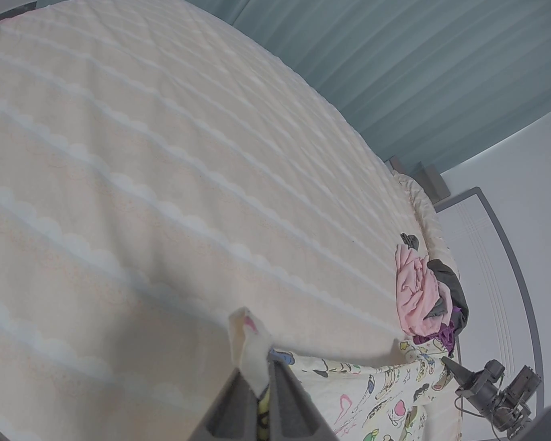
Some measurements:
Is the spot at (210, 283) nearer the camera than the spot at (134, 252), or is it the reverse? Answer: The spot at (134, 252)
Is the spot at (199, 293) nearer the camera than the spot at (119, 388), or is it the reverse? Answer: The spot at (119, 388)
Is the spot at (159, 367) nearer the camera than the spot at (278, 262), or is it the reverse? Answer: The spot at (159, 367)
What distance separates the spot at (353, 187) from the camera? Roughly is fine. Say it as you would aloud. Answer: Fifty-five centimetres
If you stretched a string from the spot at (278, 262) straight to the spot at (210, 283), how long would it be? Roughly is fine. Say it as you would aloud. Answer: Nine centimetres
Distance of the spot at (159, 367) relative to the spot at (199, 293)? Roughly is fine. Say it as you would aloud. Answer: Seven centimetres
